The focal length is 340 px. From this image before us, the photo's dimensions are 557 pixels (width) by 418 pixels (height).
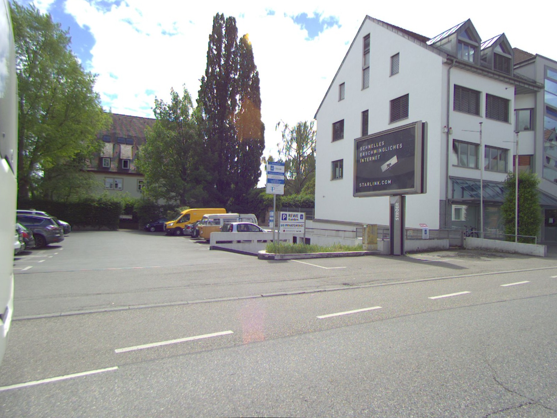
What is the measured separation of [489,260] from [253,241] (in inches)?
472

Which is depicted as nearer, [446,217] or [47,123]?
[47,123]

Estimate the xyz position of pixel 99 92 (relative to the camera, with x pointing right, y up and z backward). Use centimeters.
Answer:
(-104, 65, -195)

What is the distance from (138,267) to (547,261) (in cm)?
1455

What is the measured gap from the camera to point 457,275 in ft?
32.0

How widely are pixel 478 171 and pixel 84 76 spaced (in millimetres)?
20400

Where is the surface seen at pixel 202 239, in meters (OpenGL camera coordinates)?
(-5.14, -2.01, -22.94)

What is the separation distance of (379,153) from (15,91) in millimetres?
15414

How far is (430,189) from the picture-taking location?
21011mm

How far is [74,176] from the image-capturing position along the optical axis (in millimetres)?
1822

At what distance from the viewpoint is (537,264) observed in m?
12.5

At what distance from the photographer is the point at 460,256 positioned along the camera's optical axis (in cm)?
1416

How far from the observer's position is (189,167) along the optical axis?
40803 millimetres

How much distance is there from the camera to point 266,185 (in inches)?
527

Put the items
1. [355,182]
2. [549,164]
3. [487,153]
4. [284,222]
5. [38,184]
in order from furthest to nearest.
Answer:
[549,164]
[487,153]
[355,182]
[284,222]
[38,184]

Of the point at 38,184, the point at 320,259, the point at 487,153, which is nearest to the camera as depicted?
the point at 38,184

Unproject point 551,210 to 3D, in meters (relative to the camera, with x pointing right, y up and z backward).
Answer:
(21.83, -0.15, -28.40)

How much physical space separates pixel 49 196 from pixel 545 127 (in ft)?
101

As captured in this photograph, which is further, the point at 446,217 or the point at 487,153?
the point at 487,153

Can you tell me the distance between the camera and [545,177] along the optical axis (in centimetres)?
2470

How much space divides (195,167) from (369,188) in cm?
3594

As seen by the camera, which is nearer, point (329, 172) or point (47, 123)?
point (47, 123)

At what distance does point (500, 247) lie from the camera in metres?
17.2
